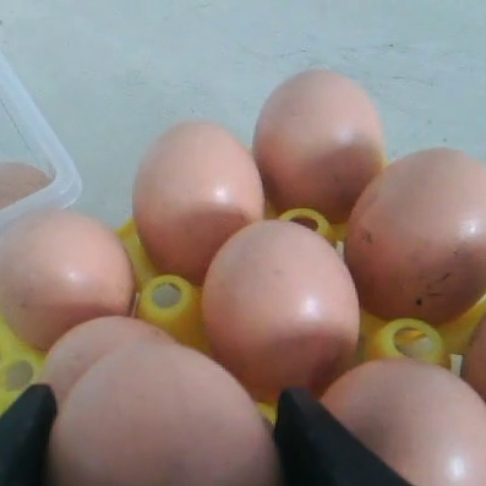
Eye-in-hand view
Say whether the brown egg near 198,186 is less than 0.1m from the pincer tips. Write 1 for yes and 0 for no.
1
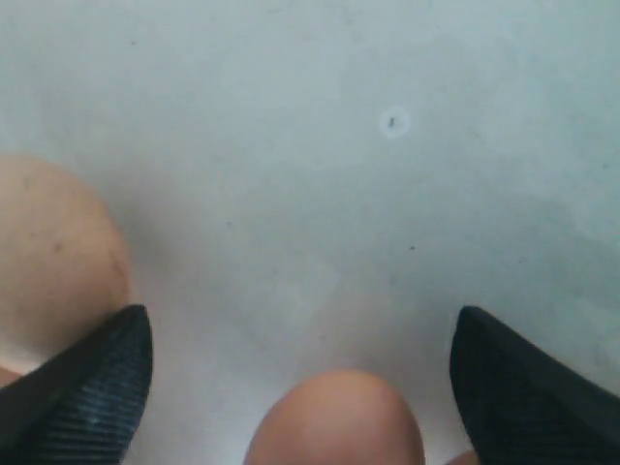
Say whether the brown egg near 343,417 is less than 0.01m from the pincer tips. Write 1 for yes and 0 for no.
0
